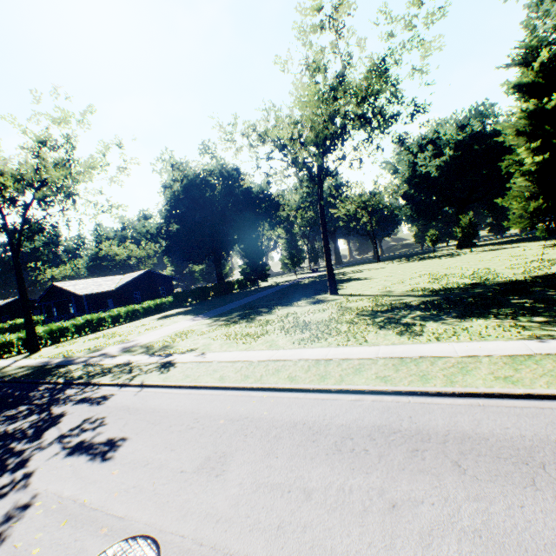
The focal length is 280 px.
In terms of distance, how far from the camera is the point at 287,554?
3516mm

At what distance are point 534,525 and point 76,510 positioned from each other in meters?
6.92

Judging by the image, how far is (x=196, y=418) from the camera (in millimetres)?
7430

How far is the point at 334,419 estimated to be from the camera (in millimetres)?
6246

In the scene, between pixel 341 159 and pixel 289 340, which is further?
pixel 341 159

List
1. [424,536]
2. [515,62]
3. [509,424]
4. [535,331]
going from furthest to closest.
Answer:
[515,62], [535,331], [509,424], [424,536]

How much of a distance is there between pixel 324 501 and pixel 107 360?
15.6 meters

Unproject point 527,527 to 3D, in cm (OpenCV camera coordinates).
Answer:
(298, 298, 332)

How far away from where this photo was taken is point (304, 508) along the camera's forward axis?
4121 millimetres

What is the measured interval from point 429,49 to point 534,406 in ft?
80.1

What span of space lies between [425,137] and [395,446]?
69.1 meters

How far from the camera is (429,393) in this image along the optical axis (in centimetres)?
650

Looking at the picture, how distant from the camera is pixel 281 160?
1081 inches

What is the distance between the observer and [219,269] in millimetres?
51781

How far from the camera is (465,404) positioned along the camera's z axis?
593cm

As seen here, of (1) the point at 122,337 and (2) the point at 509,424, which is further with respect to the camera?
(1) the point at 122,337

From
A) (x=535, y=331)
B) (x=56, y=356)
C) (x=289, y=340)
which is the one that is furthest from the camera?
(x=56, y=356)

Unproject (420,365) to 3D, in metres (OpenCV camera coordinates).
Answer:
(4.05, 2.47, 7.88)

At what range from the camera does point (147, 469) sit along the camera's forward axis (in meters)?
5.68

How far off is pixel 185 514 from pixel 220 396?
163 inches

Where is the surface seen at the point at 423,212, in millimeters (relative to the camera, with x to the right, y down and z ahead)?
(32633, -14709, 62344)

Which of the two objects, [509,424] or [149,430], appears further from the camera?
[149,430]

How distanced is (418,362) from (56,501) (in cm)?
890
